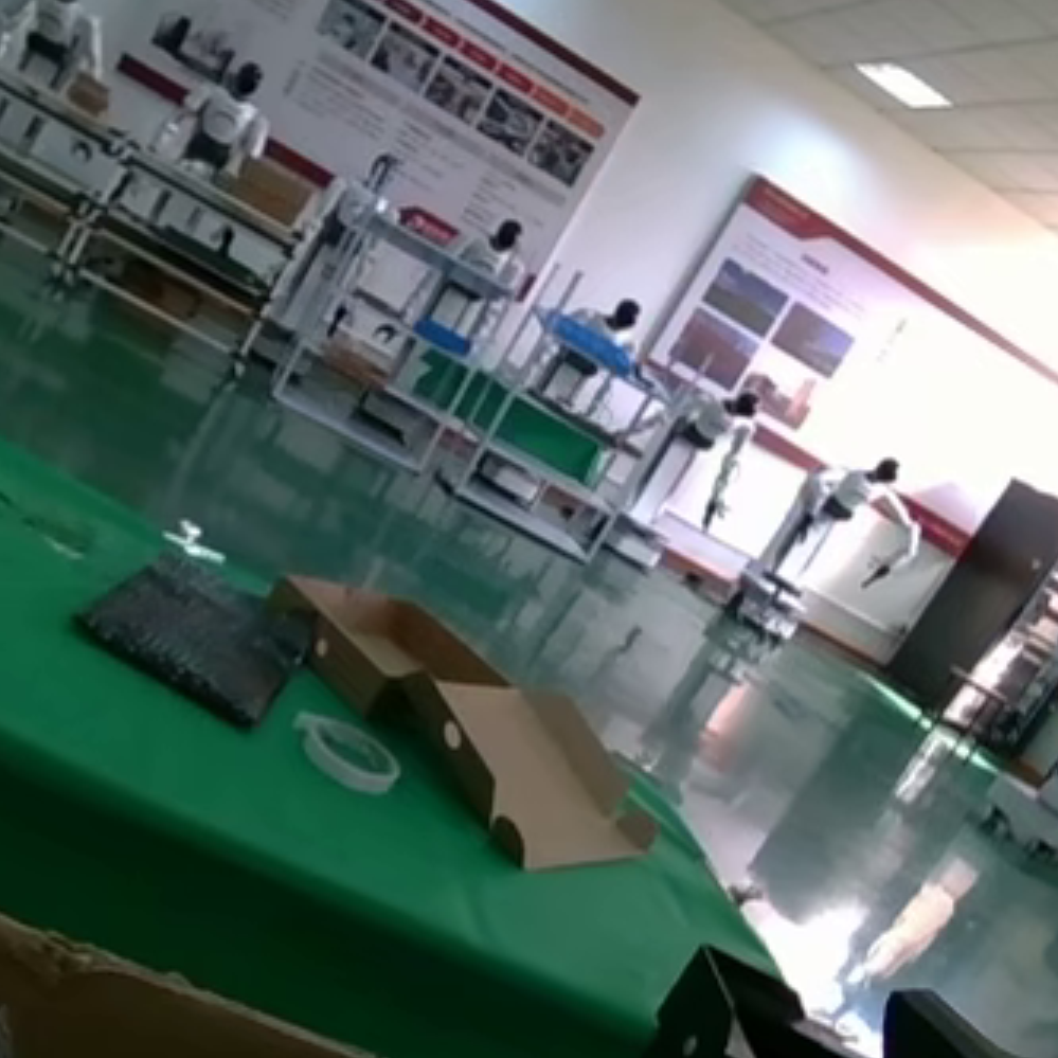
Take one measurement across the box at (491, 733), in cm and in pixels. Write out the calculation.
Actual span ≈ 41.4 cm
Edges: (333, 583), (621, 855)
Span in the image = sqrt((621 - 333)^2 + (855 - 583)^2) = 396 px
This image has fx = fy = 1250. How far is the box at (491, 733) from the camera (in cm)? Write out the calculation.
Distance from the camera = focal length * actual span / span in the image = 1250 * 41.4 / 396 = 130.7 cm
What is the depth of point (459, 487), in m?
6.906
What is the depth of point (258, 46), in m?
7.402
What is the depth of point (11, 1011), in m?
0.367
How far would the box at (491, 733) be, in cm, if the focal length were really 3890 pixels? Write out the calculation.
Distance from the camera = focal length * actual span / span in the image = 3890 * 41.4 / 396 = 406.7 cm
